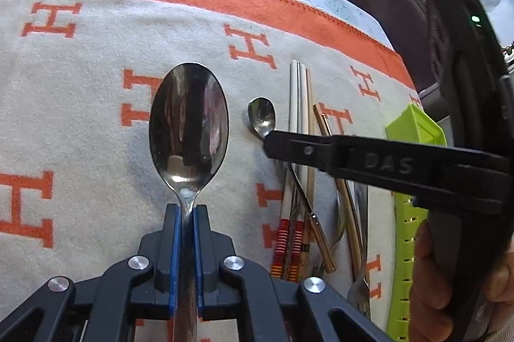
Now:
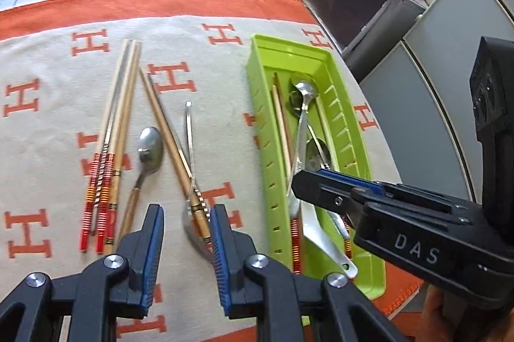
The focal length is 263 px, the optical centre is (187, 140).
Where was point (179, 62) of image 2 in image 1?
[343, 109]
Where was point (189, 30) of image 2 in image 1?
[343, 71]
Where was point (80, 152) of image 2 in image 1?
[260, 214]
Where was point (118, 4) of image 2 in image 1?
[269, 6]
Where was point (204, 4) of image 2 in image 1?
[346, 42]
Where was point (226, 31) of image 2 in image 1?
[368, 81]
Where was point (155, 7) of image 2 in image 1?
[307, 27]
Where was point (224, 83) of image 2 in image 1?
hidden
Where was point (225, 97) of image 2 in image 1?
hidden
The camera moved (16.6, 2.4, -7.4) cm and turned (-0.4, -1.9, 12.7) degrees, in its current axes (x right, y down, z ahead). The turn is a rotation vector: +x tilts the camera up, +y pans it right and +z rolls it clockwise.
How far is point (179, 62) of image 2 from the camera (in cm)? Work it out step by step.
Same point in image 1: (343, 109)
Lens distortion: too large to triangulate
Estimated depth ~ 30.0 cm
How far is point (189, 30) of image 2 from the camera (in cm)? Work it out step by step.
Same point in image 1: (343, 71)
Lens distortion: too large to triangulate
Estimated depth ~ 32.7 cm
